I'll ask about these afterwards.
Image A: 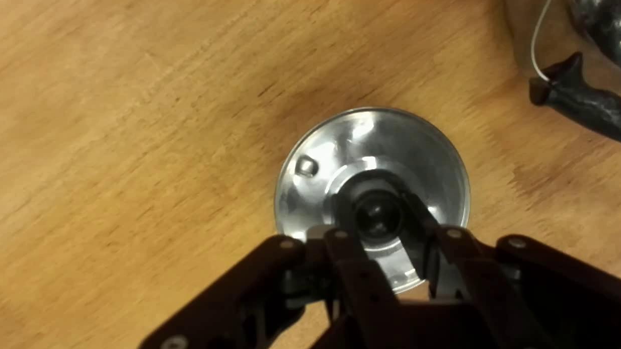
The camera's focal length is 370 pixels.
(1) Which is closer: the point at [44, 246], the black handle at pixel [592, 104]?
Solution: Closer: the black handle at pixel [592, 104]
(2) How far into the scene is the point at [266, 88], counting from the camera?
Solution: Around 0.198 m.
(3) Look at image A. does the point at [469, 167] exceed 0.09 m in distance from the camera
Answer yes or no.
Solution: yes
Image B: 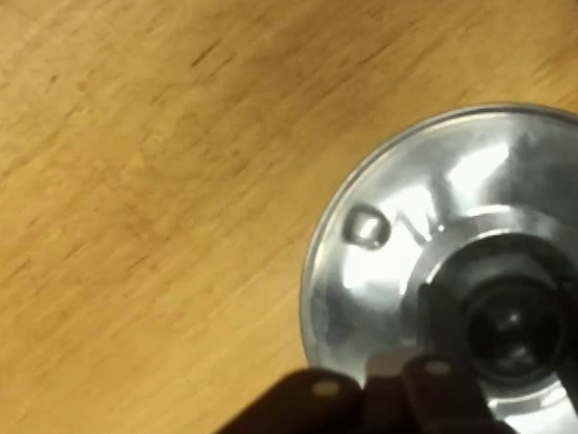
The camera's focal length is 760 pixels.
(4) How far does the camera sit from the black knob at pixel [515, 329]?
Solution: It's 0.162 m away.
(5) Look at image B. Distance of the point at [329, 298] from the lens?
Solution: About 0.184 m.
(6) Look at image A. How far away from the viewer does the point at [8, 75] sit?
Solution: 0.198 m.
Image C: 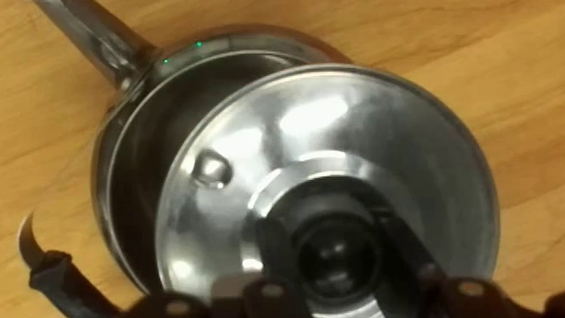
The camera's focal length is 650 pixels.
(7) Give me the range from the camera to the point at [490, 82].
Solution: It's about 0.295 m away.
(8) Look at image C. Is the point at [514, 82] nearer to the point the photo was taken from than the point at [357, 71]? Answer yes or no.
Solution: no
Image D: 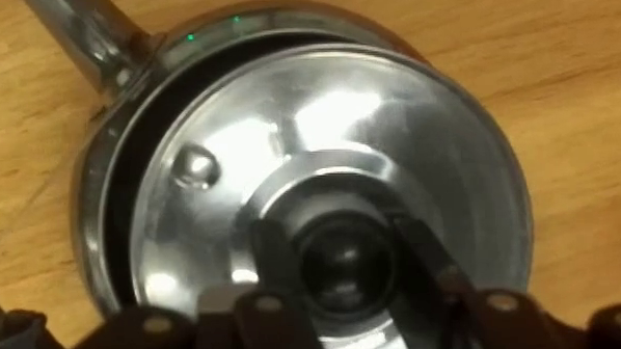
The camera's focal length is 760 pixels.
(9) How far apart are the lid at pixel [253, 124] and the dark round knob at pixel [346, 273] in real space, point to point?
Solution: roughly 0.040 m
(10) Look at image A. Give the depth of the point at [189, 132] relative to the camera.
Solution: I'd say 0.202 m.
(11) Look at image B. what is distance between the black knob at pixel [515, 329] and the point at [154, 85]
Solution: Estimated: 0.145 m.
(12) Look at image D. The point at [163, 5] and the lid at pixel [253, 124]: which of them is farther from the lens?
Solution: The point at [163, 5], it's more distant.
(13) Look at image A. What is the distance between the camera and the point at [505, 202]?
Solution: Somewhere near 0.206 m.
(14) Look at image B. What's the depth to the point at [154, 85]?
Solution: Somewhere near 0.253 m.
